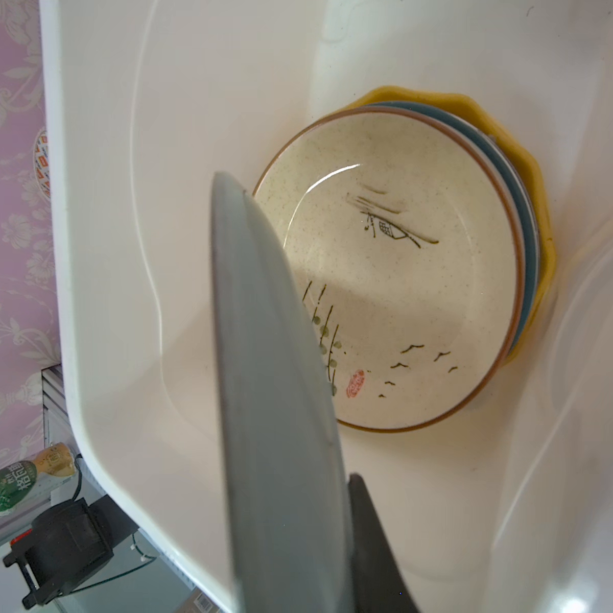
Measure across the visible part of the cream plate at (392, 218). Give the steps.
True span ~ 16.4 cm
Opposite edges: (350, 110), (460, 406)
Span in pixels = sqrt((460 - 350)**2 + (406 - 110)**2) = 316 px
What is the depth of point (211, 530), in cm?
16.4
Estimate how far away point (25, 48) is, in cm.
47.7
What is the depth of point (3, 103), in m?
0.477
